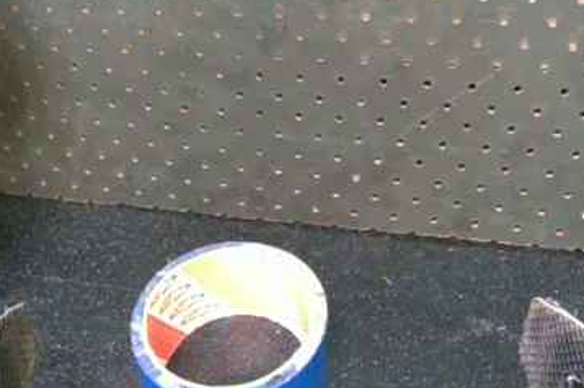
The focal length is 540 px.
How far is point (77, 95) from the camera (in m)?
0.38
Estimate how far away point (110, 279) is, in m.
0.33
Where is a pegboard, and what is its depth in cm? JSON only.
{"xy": [472, 51], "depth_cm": 30.7}
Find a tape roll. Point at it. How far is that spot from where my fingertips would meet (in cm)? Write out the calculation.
Where the fingertips would meet: at (281, 309), depth ≈ 9.9 cm
Tape roll: at (237, 294), depth ≈ 29.7 cm
Forward = object depth - fingertip depth = 29.7 - 9.9 = 19.8 cm
Right of the fingertips ≈ -2.4 cm
Down from the fingertips ≈ 5.2 cm
Distance = √(forward² + right² + down²) = √(19.8² + (-2.4)² + 5.2²) = 20.6 cm
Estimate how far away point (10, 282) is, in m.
0.33
